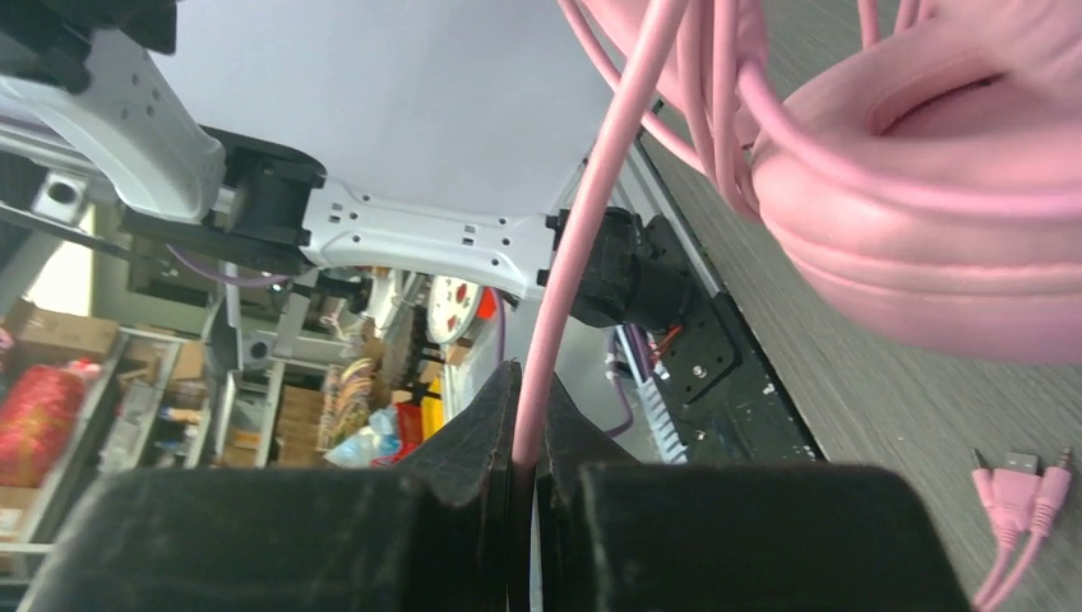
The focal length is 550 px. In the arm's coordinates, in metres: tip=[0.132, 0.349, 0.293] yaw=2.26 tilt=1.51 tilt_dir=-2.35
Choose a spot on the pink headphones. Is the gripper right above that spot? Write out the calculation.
Pink headphones: at (888, 126)
Where the gripper would land: (999, 508)
Error right in the picture ~ 0.093 m (measured in the arm's xy plane; from this camera angle, the point appears left of the landing spot)
Error up in the picture ~ 0.025 m
Picture right, in the arm's axes = (cos(yaw), sin(yaw)) = (cos(2.26), sin(2.26)) = (-0.636, 0.772)
Picture up, in the arm's axes = (-sin(yaw), cos(yaw)) = (-0.772, -0.636)
Move = error right * picture right + error up * picture up = 0.093 * (-0.636, 0.772) + 0.025 * (-0.772, -0.636) = (-0.078, 0.056) m
New position = tip + move = (0.132, 0.349) + (-0.078, 0.056) = (0.054, 0.405) m
Length of the move = sqrt((-0.078)**2 + 0.056**2) = 0.096 m
Lined up (within 0.02 m)? 0.096 >= 0.02, so no
